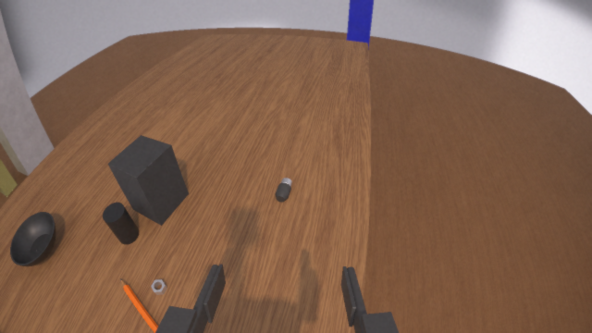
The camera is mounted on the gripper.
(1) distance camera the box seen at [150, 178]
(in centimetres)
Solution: 30.7 cm.
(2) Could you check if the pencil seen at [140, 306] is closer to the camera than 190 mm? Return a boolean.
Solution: false
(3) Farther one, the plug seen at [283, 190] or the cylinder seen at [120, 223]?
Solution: My answer is the plug.
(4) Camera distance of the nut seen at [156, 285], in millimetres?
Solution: Depth: 278 mm.
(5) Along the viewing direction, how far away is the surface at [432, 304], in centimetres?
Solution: Approximately 100.0 cm.
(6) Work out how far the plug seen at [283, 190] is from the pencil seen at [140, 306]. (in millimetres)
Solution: Close to 239 mm.
